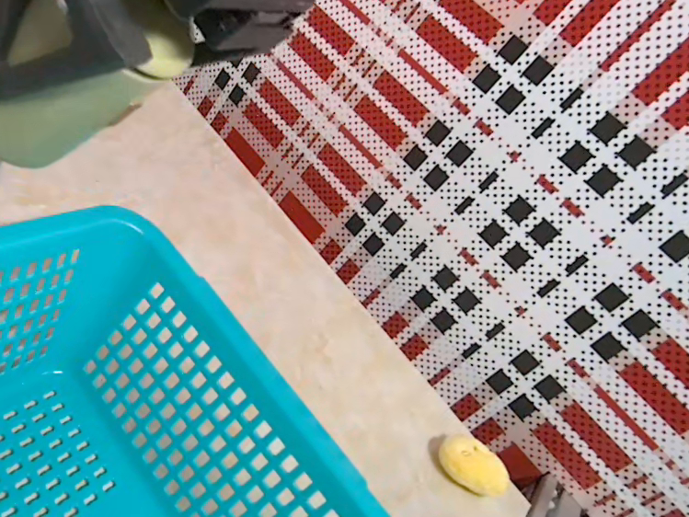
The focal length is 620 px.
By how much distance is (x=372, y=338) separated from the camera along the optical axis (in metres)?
0.680

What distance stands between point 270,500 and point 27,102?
23.6 cm

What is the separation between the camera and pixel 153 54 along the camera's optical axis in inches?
7.87

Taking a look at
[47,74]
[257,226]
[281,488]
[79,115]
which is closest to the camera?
[47,74]

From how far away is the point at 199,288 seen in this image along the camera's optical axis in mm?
357

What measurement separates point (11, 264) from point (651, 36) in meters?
0.598

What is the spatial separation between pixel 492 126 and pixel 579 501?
1.228ft

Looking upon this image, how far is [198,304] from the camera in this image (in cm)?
35.1

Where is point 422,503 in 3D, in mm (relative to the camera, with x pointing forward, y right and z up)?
(559, 55, -187)

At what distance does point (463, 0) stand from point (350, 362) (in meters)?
0.374

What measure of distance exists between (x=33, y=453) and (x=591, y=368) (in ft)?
1.867

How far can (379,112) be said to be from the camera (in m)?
0.759

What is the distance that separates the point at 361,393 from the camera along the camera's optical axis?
602 mm

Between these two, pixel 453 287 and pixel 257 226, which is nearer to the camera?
pixel 257 226

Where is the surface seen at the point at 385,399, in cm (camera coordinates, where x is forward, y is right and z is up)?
(62.0, 3.0, -12.2)

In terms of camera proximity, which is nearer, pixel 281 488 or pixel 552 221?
pixel 281 488

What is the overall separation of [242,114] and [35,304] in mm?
554

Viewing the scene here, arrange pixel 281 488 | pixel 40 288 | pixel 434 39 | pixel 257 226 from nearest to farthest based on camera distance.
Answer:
pixel 40 288 < pixel 281 488 < pixel 257 226 < pixel 434 39

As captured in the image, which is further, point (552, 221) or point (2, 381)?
point (552, 221)

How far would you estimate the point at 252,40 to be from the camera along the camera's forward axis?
24.8cm

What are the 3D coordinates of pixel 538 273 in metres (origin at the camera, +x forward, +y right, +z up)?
(0.728, 0.185, -0.013)

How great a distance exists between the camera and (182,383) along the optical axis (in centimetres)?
35.3

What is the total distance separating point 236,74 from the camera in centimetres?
82.1
